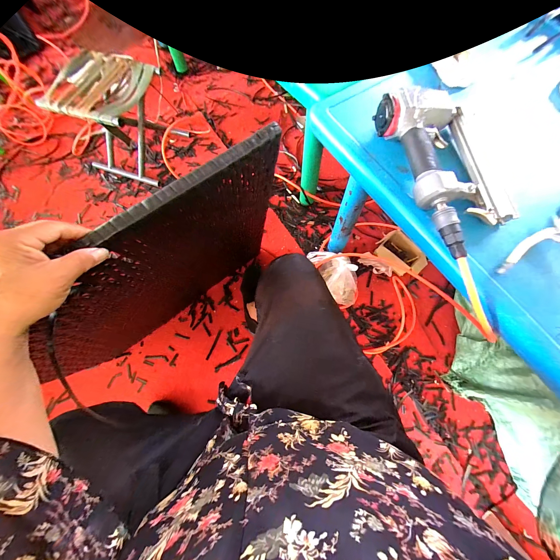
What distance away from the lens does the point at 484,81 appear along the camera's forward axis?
46.4cm

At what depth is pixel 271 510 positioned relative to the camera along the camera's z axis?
0.185 m

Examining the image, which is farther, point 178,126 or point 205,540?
point 178,126

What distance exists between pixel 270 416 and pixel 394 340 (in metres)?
0.600

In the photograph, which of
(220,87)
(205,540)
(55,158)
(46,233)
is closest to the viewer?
(205,540)

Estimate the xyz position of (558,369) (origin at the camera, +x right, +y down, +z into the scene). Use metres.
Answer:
(0.362, 0.117, 0.308)

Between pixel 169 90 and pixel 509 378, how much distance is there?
1.788 metres

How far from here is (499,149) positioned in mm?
448

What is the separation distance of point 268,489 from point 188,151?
123.2 cm

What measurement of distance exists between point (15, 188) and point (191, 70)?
1.028m

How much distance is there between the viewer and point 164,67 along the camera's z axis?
4.137 ft

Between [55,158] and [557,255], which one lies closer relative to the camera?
[557,255]

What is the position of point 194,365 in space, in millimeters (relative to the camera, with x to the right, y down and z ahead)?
(-283, 284, 784)

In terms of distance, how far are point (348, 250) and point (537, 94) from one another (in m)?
0.576

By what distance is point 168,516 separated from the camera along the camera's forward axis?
22.3 centimetres

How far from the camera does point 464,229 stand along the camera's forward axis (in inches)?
14.71

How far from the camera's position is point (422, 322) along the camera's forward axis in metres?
0.817

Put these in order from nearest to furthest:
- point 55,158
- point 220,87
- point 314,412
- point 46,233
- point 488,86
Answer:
1. point 46,233
2. point 314,412
3. point 488,86
4. point 55,158
5. point 220,87

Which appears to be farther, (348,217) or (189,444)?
(348,217)

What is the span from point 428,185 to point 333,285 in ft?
1.538

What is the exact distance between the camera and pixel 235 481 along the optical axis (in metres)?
0.228

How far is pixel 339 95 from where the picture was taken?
1.482 feet

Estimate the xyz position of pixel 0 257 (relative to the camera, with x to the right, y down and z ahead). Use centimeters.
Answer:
(-21.8, -1.7, 18.4)
